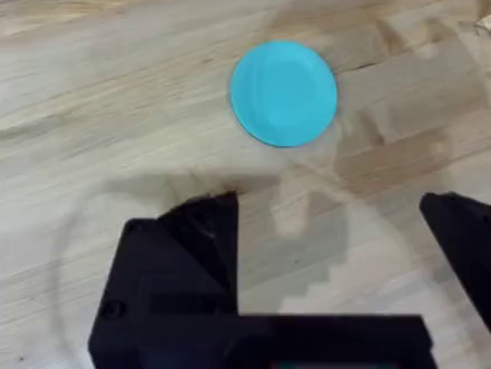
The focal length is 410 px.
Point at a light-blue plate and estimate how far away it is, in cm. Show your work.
Location: (282, 91)
Edge pixels: (283, 40), (283, 146)
Size in pixels = 146 - 40 = 106 px
Actual size ~ 11.6 cm
Depth = focal length * actual size / size in pixels = 410 * 11.6 / 106 = 44.9 cm
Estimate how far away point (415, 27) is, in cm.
46.7
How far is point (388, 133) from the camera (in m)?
0.448
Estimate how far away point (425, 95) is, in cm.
45.9
